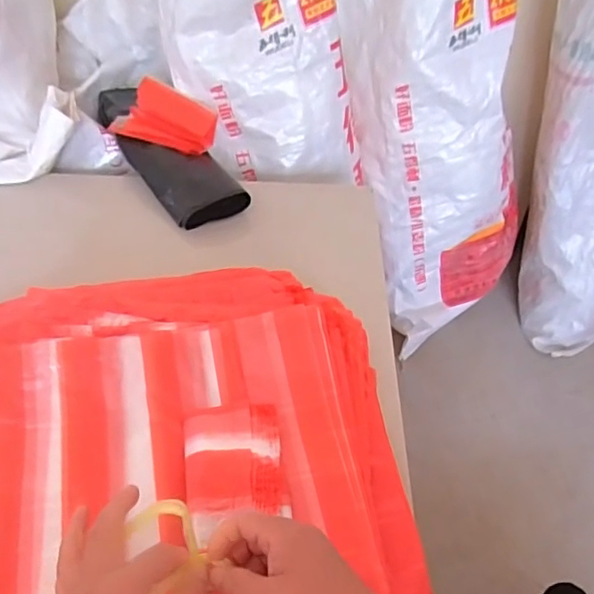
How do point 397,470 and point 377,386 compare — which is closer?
point 397,470

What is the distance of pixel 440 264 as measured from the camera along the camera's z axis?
3.650 feet

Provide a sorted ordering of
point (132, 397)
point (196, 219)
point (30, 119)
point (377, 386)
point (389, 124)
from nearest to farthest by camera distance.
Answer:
point (132, 397) < point (377, 386) < point (196, 219) < point (30, 119) < point (389, 124)

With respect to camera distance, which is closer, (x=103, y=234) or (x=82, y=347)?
(x=82, y=347)

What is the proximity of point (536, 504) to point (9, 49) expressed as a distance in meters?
1.103

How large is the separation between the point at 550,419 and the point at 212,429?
0.865m

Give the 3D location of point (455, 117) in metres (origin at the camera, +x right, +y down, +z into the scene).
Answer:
(0.247, -0.266, 0.959)

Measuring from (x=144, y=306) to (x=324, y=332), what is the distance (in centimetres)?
20.0

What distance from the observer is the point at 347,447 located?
489 millimetres

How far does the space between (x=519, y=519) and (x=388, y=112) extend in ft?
2.424

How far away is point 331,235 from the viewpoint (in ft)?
2.556

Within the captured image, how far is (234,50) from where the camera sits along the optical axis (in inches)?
32.86

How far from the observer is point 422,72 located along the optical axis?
0.920 m

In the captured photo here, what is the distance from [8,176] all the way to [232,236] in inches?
13.31

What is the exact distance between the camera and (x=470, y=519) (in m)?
0.959

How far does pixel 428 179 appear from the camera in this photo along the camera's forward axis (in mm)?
1018

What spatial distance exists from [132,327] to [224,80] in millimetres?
452

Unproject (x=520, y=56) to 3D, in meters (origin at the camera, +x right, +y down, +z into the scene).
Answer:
(0.425, -0.437, 1.198)

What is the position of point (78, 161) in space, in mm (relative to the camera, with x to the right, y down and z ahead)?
(-331, -191, 865)

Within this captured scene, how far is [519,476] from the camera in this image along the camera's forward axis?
3.325 feet

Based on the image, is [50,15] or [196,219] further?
[50,15]

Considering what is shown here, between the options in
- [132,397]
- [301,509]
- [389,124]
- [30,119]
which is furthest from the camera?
[389,124]

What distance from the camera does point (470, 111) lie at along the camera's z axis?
3.134 ft
